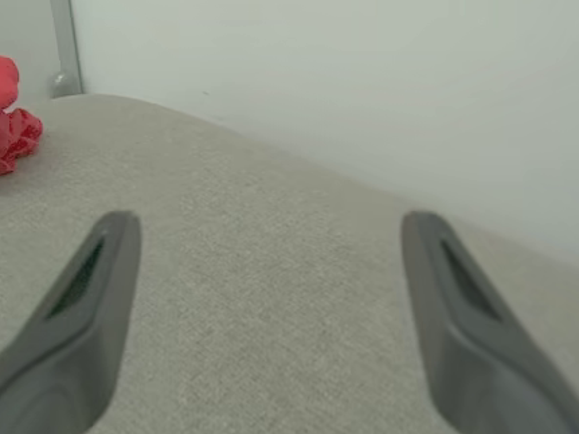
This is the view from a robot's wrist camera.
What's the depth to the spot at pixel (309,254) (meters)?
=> 0.423 meters
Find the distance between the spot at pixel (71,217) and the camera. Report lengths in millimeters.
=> 447 millimeters
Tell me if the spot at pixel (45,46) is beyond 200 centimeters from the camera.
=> No
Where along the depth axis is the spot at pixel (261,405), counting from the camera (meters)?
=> 0.313 meters
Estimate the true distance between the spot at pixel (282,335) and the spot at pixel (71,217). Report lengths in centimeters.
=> 18.5 centimeters
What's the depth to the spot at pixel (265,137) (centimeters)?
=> 81.9 centimeters
